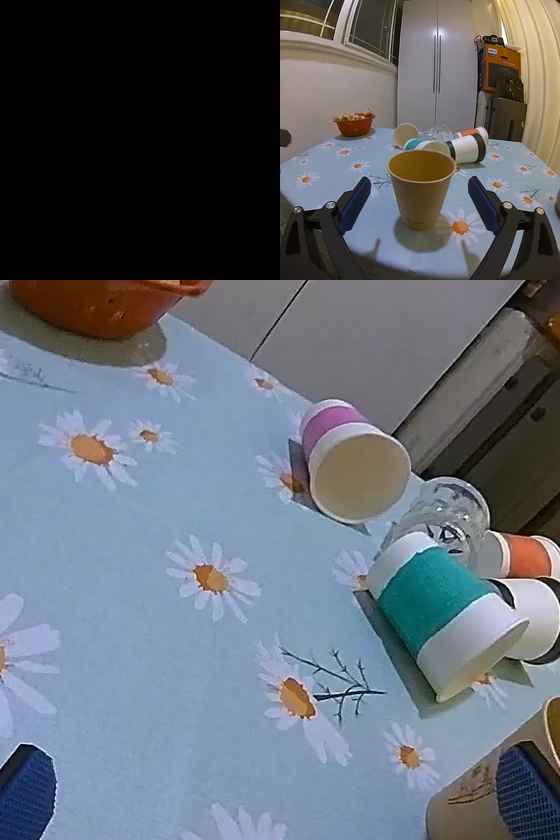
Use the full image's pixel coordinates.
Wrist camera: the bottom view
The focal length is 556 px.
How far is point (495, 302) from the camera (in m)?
1.390
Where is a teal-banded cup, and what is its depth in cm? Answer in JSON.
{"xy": [442, 625], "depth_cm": 31.1}
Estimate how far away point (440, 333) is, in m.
1.481
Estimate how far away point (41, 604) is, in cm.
21.5
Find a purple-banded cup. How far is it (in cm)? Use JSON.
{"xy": [351, 458], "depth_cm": 37.9}
